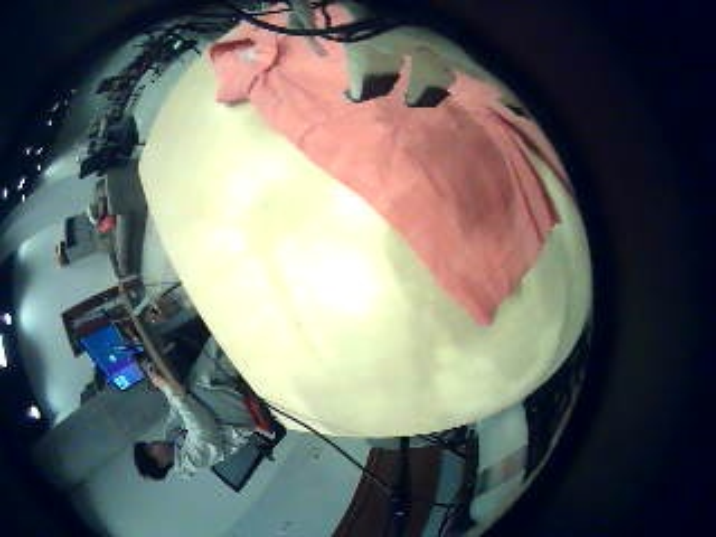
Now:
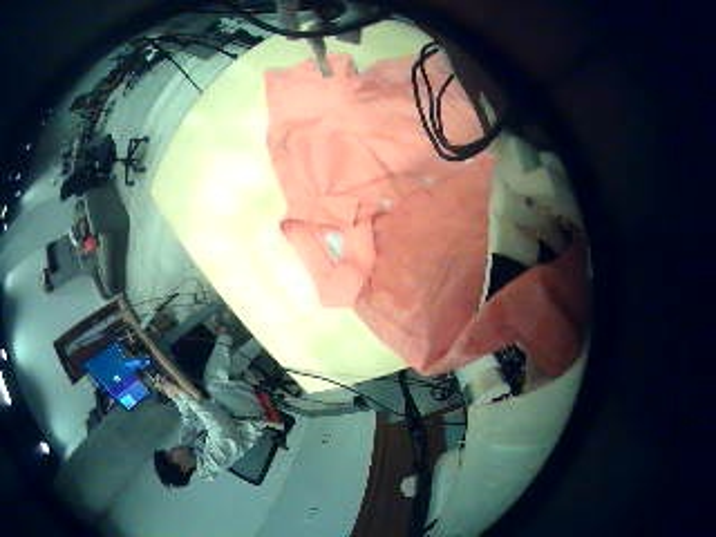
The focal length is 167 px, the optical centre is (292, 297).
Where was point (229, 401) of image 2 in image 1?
[213, 404]
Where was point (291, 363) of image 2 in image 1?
[267, 395]
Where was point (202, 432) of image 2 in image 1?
[183, 431]
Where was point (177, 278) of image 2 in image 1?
hidden
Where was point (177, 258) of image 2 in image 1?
hidden
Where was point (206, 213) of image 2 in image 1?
[173, 189]
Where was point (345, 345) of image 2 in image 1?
[337, 396]
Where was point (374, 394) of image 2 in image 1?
hidden
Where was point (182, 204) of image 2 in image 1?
[157, 181]
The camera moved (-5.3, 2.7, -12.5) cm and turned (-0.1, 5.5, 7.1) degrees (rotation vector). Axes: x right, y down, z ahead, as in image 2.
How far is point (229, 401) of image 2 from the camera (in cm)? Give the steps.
In image 1: (213, 404)
Lens distortion: too large to triangulate
Depth by eye ≈ 89.6 cm
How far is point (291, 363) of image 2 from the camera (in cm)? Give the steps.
In image 1: (267, 395)
Lens distortion: too large to triangulate
Depth by eye ≈ 42.1 cm
